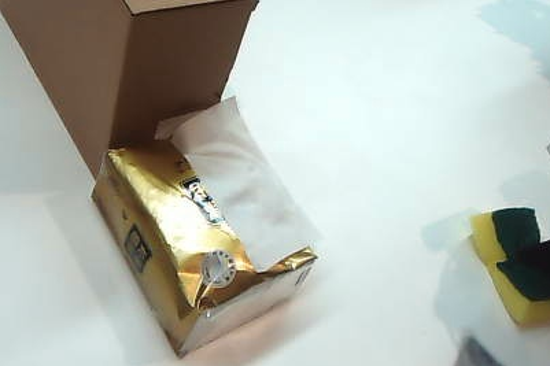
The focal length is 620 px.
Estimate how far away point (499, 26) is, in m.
0.89
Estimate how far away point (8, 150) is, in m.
0.47
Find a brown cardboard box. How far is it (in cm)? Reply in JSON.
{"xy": [126, 11], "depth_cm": 36.0}
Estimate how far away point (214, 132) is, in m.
0.46
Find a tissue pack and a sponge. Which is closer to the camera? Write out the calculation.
Tissue pack: at (202, 285), depth ≈ 38.2 cm
Sponge: at (534, 299), depth ≈ 51.5 cm
Comparison: 38.2 < 51.5
Answer: tissue pack
